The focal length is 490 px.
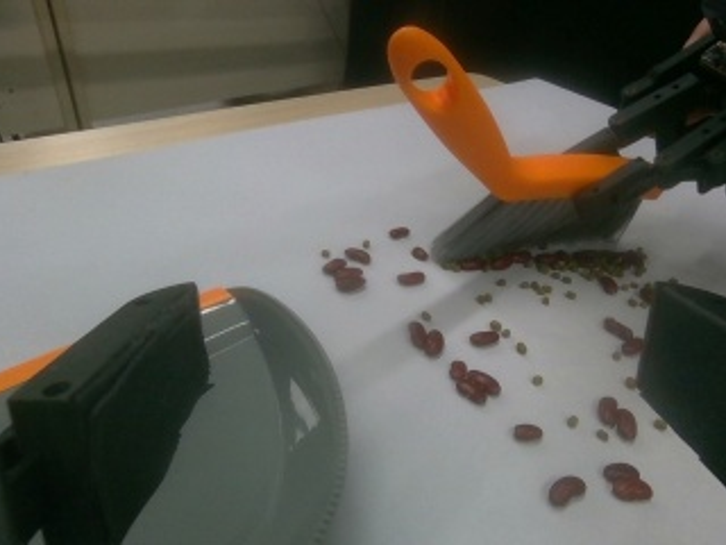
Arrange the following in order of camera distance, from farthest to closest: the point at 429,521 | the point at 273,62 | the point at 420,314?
the point at 273,62, the point at 420,314, the point at 429,521

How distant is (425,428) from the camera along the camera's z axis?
204 millimetres

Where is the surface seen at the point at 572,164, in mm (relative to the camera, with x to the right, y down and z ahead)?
(112, -58, 261)

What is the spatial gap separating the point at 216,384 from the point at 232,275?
75 mm

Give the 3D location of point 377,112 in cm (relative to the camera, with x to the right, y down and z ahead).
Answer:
(1.4, -15.7, 48.4)

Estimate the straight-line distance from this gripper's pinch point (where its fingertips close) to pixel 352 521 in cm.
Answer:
9.8

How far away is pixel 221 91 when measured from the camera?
1.529m

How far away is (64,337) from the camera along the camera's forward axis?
221 millimetres

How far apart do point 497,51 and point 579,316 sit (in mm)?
1103

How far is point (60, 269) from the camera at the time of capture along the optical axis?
0.256 m

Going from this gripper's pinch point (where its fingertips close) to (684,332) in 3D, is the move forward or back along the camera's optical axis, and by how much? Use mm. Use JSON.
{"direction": "back", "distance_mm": 33}

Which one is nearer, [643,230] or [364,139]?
[643,230]

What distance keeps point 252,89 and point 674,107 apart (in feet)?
4.952

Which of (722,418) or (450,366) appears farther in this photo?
(450,366)

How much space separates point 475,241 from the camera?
0.959 feet

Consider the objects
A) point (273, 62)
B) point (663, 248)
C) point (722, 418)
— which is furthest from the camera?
point (273, 62)

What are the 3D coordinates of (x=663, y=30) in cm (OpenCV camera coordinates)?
(49.7, -40.0, 79.9)

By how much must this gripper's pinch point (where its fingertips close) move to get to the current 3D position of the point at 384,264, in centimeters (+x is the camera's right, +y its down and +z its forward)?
(0.1, -1.2, 17.6)

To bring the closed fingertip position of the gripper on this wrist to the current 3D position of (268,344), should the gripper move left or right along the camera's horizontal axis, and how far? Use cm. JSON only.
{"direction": "left", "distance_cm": 5.4}

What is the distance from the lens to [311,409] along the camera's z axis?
19.6cm

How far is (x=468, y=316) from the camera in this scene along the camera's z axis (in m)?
0.261

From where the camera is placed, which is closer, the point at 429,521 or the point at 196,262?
the point at 429,521

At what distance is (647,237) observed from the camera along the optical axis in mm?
352

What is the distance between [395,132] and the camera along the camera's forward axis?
1.482 ft

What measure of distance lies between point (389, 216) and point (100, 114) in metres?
1.313

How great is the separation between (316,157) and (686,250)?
0.920 feet

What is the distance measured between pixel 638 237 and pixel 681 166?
11.5cm
